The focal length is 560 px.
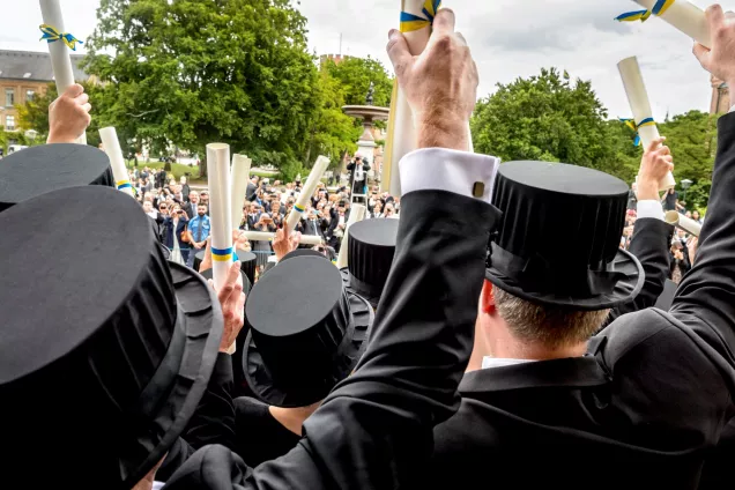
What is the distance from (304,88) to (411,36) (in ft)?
109

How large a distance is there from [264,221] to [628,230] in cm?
900

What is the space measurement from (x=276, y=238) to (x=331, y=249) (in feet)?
28.9

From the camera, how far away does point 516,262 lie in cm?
146

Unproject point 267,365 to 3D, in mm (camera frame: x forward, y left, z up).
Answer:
(2299, 411, -496)

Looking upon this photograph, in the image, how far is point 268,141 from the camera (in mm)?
33250

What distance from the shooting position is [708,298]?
64.5 inches

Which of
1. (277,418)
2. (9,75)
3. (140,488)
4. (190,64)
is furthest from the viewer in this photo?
(9,75)

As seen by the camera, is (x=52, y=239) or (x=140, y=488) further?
(x=140, y=488)

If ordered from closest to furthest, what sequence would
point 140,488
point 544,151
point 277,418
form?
point 140,488 < point 277,418 < point 544,151

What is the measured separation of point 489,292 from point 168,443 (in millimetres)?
862

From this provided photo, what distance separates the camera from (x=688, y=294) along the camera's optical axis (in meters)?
1.70

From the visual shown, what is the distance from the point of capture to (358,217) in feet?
16.4

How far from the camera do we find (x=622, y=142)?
4862 centimetres

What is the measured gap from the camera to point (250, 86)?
109ft

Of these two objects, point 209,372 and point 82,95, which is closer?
point 209,372

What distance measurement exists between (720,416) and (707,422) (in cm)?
8

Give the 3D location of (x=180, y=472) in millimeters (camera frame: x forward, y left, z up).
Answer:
(1144, 382, -464)

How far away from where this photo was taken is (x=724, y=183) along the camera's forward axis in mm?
1715

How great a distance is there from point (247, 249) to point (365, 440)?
244 inches

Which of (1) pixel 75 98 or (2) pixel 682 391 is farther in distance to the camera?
(1) pixel 75 98

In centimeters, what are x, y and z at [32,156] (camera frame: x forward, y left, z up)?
(207, 124, 33)

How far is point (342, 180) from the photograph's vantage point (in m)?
48.4
